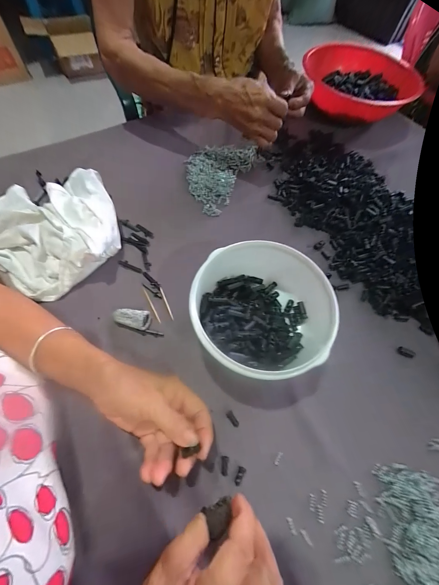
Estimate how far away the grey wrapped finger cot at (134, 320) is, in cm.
31.6
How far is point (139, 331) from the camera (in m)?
0.311
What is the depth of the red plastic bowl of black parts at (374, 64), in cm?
51.9
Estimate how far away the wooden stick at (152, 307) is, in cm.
33.5
